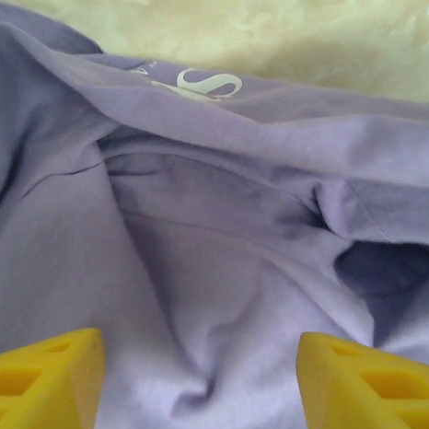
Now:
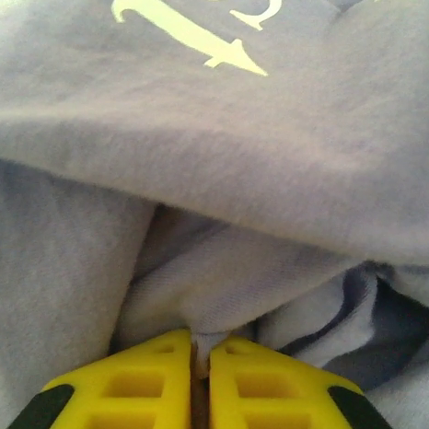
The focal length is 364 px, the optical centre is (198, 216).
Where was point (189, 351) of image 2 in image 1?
on the gripper
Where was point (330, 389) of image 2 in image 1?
on the gripper
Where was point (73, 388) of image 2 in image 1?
on the gripper
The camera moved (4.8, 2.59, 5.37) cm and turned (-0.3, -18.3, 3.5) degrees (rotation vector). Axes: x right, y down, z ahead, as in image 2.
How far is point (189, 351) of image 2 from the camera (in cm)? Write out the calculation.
In image 1: it moves with the camera, so can't triangulate
Depth ≈ 7.8 cm
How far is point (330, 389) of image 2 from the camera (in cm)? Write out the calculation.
In image 1: it moves with the camera, so can't triangulate
Depth ≈ 6.3 cm
